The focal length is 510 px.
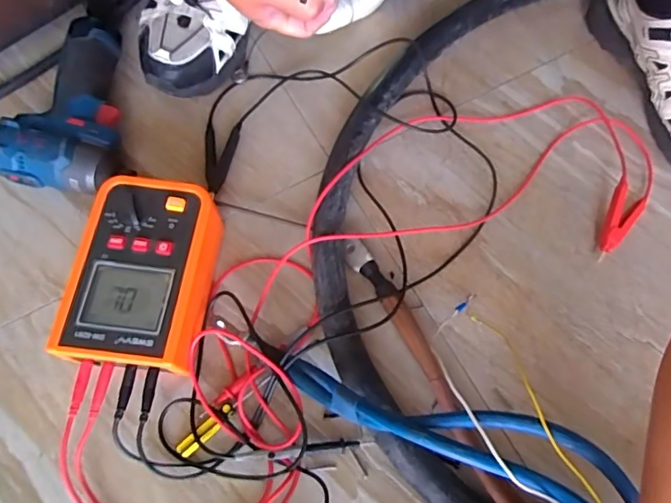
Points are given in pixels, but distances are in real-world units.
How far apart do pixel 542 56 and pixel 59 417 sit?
2.042ft

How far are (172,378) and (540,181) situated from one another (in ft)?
1.34

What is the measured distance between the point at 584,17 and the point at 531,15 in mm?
68

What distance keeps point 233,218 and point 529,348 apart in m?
0.31

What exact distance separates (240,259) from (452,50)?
1.122ft

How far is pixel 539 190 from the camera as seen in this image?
0.52 m

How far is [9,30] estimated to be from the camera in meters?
0.56

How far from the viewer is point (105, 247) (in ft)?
1.42

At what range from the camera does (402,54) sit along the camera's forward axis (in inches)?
21.79

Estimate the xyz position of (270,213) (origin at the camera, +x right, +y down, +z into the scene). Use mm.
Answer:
(-64, -37, 511)

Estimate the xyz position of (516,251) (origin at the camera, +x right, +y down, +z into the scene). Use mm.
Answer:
(181, 0, 500)

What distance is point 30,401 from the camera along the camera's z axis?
1.485ft

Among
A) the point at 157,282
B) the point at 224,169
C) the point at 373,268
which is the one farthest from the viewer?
the point at 224,169

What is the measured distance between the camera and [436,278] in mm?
482

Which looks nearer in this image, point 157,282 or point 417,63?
point 157,282

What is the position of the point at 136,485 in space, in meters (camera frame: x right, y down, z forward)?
(-0.161, 0.190, 0.421)

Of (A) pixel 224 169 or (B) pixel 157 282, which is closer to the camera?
(B) pixel 157 282

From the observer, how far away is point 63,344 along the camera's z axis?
0.41m

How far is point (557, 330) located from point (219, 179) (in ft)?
1.18

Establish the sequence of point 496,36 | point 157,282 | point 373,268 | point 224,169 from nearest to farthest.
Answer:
point 157,282 < point 373,268 < point 224,169 < point 496,36

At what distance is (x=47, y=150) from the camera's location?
474mm

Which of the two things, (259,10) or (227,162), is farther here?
(227,162)

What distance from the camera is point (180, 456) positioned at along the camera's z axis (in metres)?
0.43
